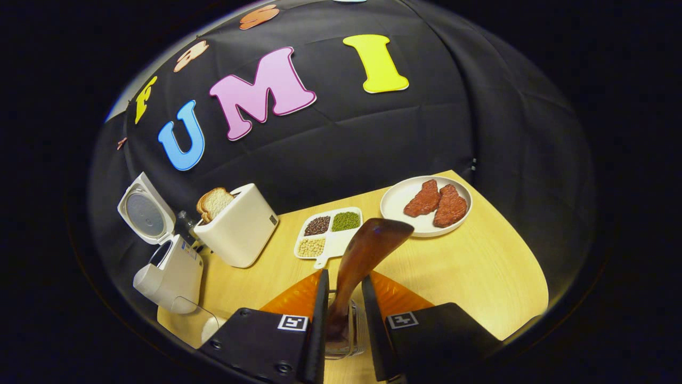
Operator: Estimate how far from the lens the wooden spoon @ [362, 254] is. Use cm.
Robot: 9.6
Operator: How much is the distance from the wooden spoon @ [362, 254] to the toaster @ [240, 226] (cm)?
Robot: 37.5
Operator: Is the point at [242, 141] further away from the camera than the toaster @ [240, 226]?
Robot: yes
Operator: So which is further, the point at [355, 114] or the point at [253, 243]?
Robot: point at [355, 114]
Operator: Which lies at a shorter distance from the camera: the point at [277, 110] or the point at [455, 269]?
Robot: point at [455, 269]
